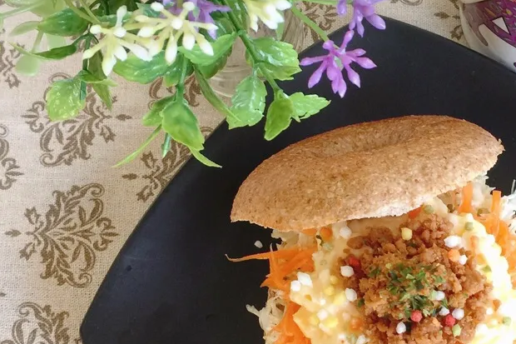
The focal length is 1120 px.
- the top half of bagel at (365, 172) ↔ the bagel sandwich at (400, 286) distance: 1.7 in
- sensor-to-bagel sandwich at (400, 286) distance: 14.7 in
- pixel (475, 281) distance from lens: 15.0 in
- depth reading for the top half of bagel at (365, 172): 14.2 in
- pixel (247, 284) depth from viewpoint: 16.4 in
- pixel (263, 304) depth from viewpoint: 16.4 in
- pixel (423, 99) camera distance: 16.8 in
